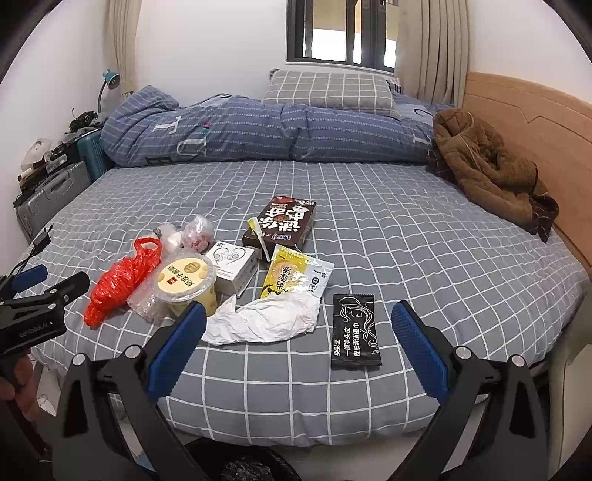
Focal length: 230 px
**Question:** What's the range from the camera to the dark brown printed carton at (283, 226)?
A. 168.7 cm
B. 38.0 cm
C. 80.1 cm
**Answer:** B. 38.0 cm

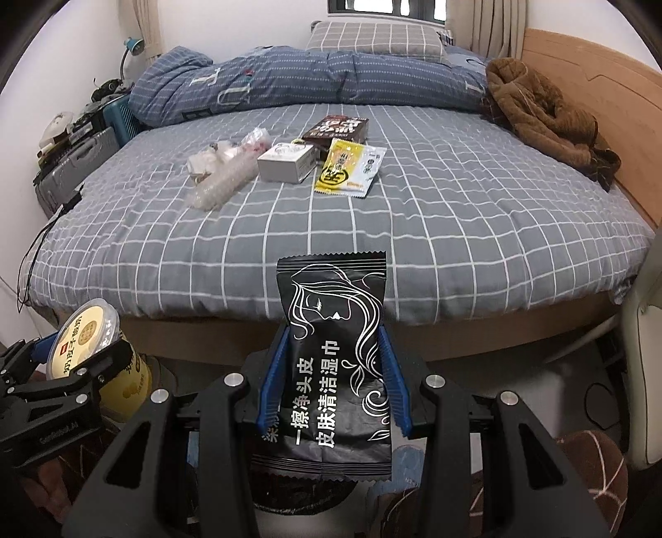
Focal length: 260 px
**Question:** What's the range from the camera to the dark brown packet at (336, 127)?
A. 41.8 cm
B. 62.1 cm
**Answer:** A. 41.8 cm

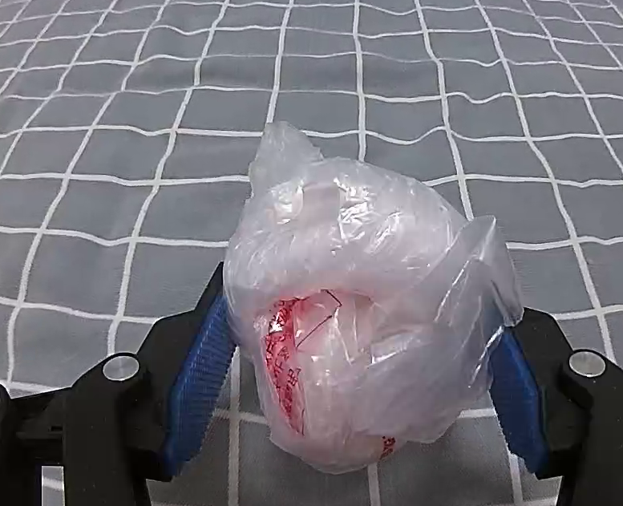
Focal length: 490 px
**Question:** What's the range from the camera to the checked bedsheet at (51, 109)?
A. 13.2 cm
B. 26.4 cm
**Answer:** B. 26.4 cm

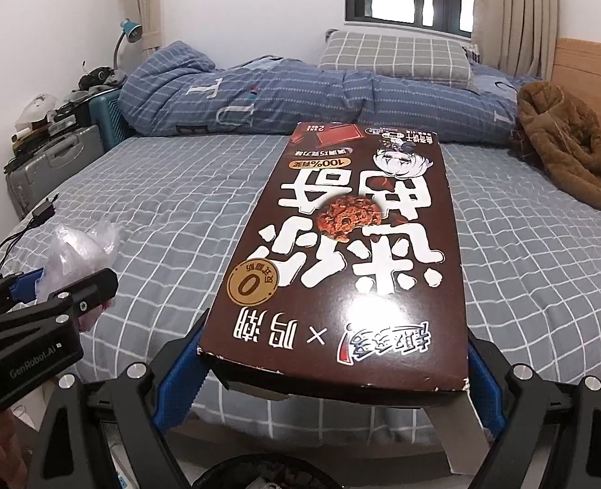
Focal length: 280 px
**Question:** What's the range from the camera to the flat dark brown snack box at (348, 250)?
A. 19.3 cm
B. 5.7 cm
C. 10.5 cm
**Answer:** C. 10.5 cm

